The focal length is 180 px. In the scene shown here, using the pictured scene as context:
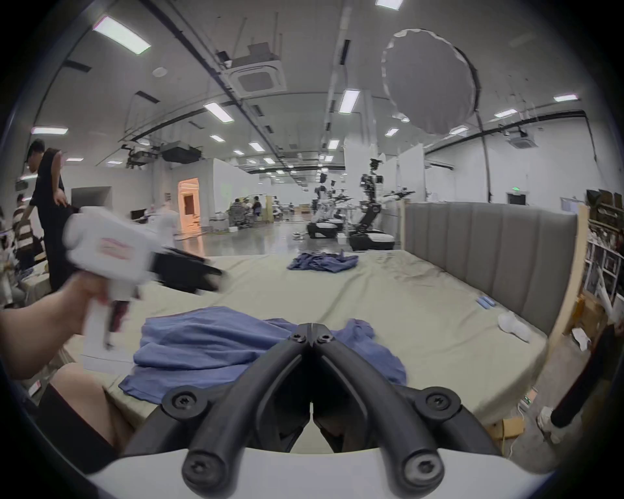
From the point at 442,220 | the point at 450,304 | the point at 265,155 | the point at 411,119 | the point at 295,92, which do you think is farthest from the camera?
the point at 265,155

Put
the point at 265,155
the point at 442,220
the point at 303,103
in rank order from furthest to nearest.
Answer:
the point at 265,155 → the point at 303,103 → the point at 442,220

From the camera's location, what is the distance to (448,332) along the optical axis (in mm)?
380

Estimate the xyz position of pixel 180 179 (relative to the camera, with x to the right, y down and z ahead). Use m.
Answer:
(-5.768, -3.112, 6.422)

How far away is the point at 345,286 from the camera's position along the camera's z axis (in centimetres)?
73.2

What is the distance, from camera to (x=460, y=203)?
0.74 m

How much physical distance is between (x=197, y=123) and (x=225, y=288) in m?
9.51

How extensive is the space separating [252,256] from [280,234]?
4.18 metres

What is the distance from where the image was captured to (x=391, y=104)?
5.69 meters

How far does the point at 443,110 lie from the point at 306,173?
7891 millimetres

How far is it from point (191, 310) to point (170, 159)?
812.0 cm

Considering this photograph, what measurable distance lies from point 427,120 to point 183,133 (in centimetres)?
927.9

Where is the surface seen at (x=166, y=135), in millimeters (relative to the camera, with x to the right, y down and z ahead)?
(-6203, -4910, 5269)

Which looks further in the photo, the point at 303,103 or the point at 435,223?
the point at 303,103

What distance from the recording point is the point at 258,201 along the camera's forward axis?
7.28 metres

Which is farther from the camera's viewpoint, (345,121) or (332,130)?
(332,130)

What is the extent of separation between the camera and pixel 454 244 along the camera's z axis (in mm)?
795

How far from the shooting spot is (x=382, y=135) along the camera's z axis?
303.29 inches

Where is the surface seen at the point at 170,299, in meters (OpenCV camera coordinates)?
(-0.567, 0.200, 0.587)

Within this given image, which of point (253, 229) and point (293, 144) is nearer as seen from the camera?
point (253, 229)

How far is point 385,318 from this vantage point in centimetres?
49.6

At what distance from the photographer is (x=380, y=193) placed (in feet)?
8.48

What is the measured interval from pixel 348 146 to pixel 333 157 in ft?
7.67
